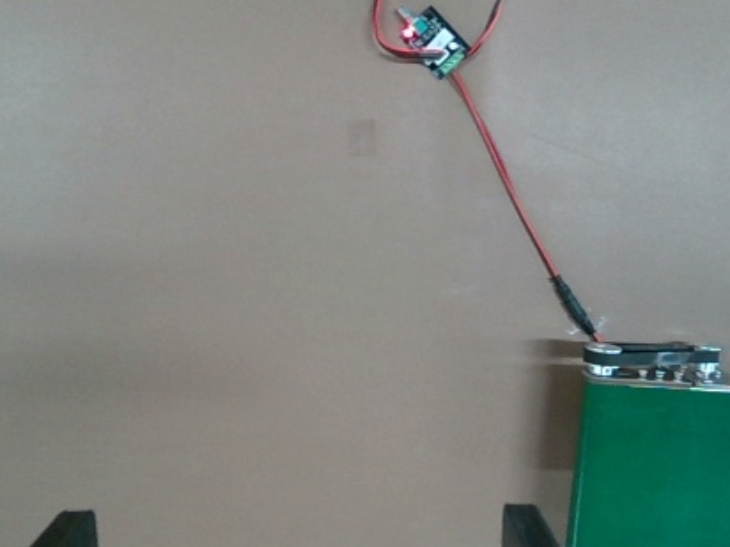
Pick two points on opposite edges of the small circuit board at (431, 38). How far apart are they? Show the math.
Actual size ≈ 6.4 cm
Opposite edges: (402, 7), (456, 65)
Size in pixels = √((456 - 402)² + (65 - 7)²) = 79 px
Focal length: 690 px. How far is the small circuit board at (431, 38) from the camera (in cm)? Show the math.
Distance from the camera = focal length × actual size / size in pixels = 690 × 6.4 / 79 = 55.9 cm
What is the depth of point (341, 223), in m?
0.572
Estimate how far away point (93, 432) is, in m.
0.587
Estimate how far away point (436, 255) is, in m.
0.578
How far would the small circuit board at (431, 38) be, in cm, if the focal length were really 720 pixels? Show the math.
Distance from the camera = focal length × actual size / size in pixels = 720 × 6.4 / 79 = 58.3 cm
